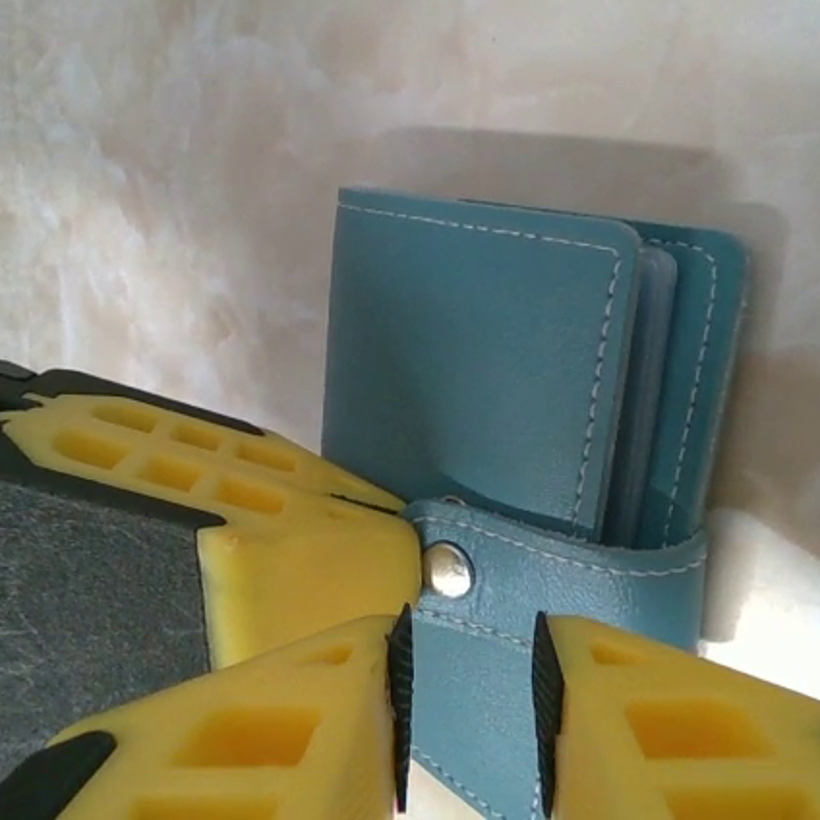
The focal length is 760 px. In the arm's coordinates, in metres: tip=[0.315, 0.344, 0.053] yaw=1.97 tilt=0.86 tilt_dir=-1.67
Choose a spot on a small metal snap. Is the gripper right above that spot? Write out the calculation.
Small metal snap: pixel (443, 563)
Spot straight below the gripper: (586, 599)
Error right in the picture ≈ -0.026 m
Error up in the picture ≈ -0.001 m
Picture right, in the arm's axes = (cos(yaw), sin(yaw)) = (cos(1.97), sin(1.97)) = (-0.389, 0.921)
Picture up, in the arm's axes = (-sin(yaw), cos(yaw)) = (-0.921, -0.389)
Move = error right × picture right + error up × picture up = -0.026 × (-0.389, 0.921) + (-0.001) × (-0.921, -0.389) = (0.011, -0.024) m
Goal = tip + move = (0.315, 0.344) + (0.011, -0.024) = (0.326, 0.320) m
Length of the move = √(0.011² + (-0.024)²) = 0.026 m
Lined up (within 0.02 m)? 0.026 ≥ 0.02, so no
